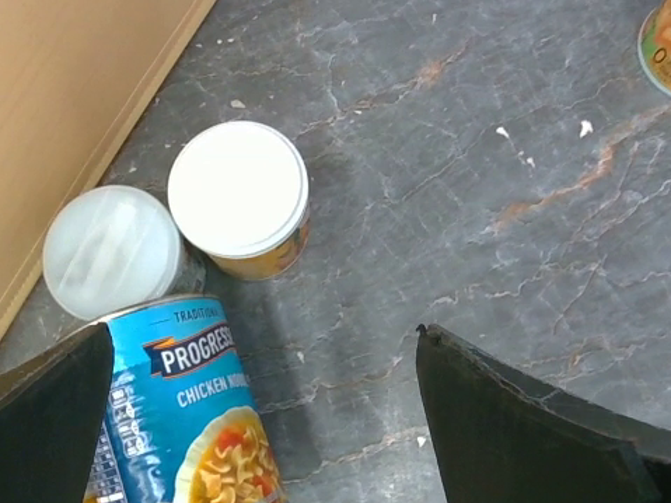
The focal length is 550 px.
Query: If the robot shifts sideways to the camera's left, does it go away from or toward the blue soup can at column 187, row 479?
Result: toward
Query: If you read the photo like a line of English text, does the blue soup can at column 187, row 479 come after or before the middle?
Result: before
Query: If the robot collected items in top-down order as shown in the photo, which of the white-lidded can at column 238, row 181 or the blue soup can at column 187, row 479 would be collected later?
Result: the blue soup can
